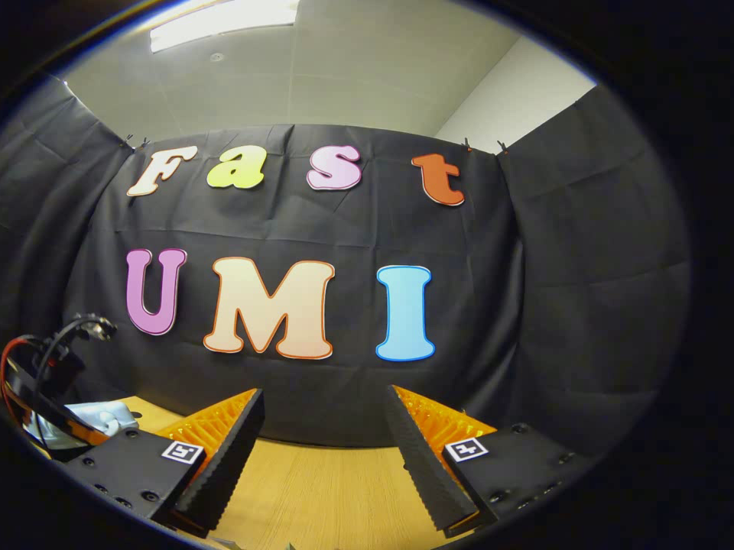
Question: I want to know how far the spot at pixel (373, 101) is from the spot at pixel (147, 205).
a) 1.00 metres
b) 1.95 metres
Answer: b

Question: Give me the range from the camera to the spot at pixel (373, 101).
a) 0.96 metres
b) 2.71 metres
c) 1.61 metres
d) 4.55 metres
Answer: c

Question: Distance from the spot at pixel (217, 218) to the spot at pixel (446, 266)?
a) 0.49 metres
b) 1.16 metres
c) 0.75 metres
d) 1.80 metres
Answer: c

